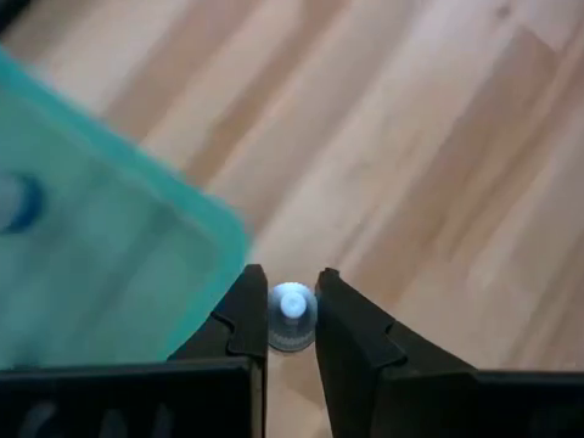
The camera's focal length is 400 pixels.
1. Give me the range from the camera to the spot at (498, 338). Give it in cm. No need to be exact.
Roughly 25 cm.
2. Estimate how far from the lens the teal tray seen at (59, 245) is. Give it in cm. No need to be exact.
Depth: 20 cm.
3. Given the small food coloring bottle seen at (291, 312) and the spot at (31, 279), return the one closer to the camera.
Going with the small food coloring bottle seen at (291, 312).
